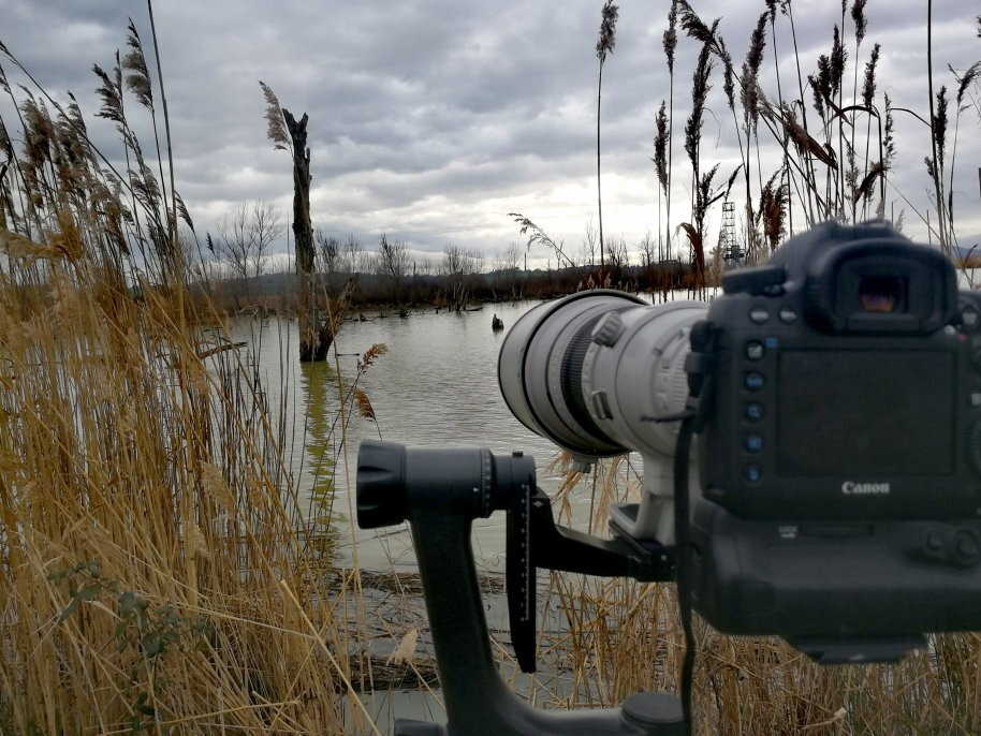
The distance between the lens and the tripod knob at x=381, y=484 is 0.598 m.
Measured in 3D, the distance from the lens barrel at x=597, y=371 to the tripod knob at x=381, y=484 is 0.121 m.
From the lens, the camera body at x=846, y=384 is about 0.516 m away.
